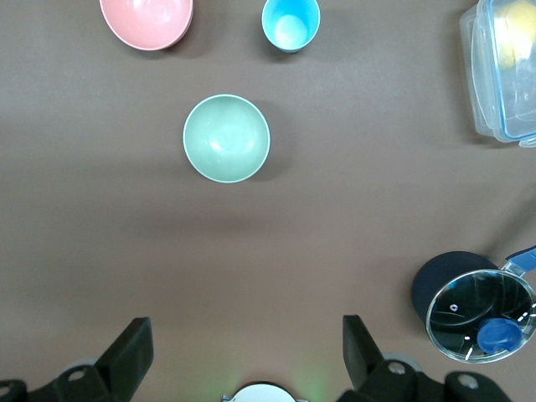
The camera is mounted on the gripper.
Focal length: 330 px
how far left-right is the green bowl near column 227, row 138 relative to the hand
(in cm) Format: JSON Use signs: + is right. Answer: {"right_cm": -5.7}
Determine if the end effector, advanced 20 cm along its pointing direction, would still be short of the green bowl near column 227, row 138. Format: JSON Answer: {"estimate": true}
